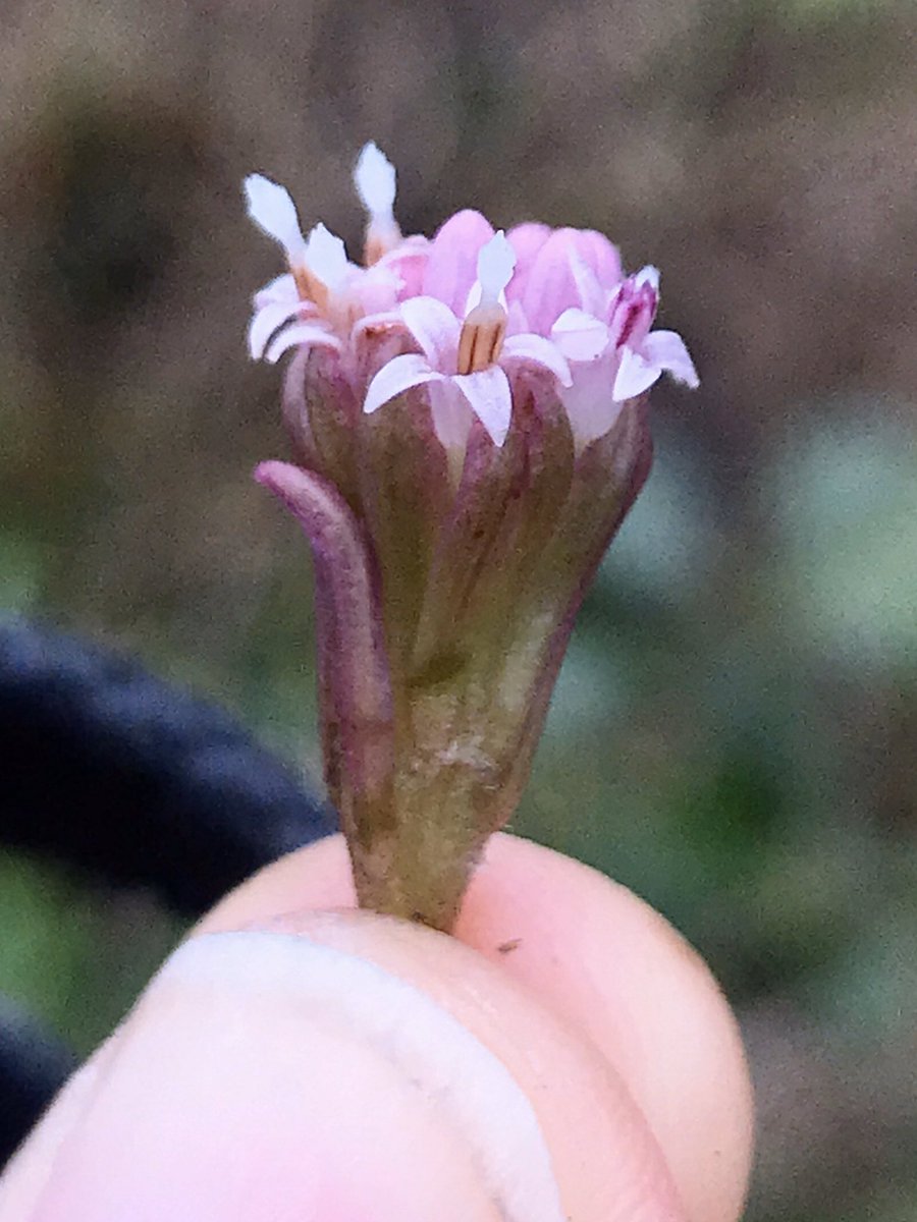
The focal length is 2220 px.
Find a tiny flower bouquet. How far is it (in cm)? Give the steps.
Position in the image: (446, 505)
Edge pixels: (422, 921), (465, 212)
Size in the image = sqrt((465 - 422)^2 + (921 - 212)^2) = 710 px
Physical size: about 2.2 cm
Distance = focal length * physical size / size in the image = 2220 * 2.2 / 710 = 6.9 cm
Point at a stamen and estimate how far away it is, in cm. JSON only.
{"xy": [488, 308], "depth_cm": 6.4}
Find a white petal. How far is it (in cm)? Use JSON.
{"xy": [488, 399], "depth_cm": 6.4}
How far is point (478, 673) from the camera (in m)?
0.069
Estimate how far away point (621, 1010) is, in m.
0.079
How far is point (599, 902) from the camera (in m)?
0.083
